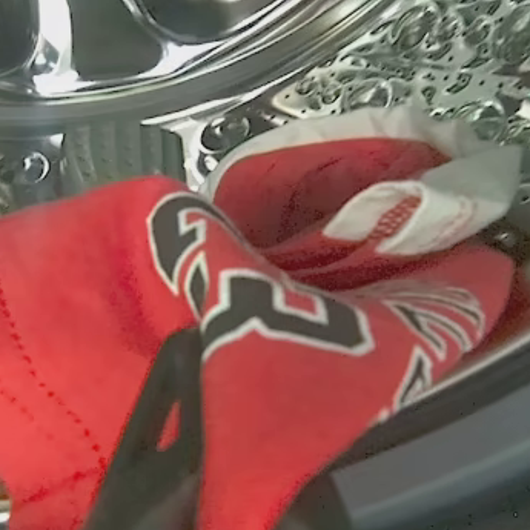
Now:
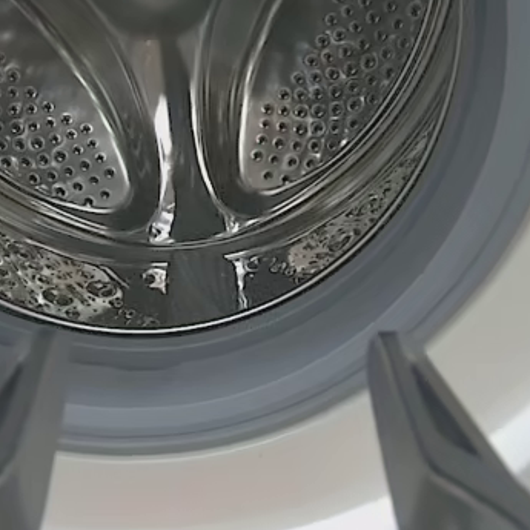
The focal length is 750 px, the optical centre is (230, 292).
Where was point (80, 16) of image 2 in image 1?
out of view
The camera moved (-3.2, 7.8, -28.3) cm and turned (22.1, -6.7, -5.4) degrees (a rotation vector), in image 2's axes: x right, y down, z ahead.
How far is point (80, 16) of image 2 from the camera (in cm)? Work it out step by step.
In image 1: out of view, so can't triangulate
Depth by eye ≈ 57.4 cm
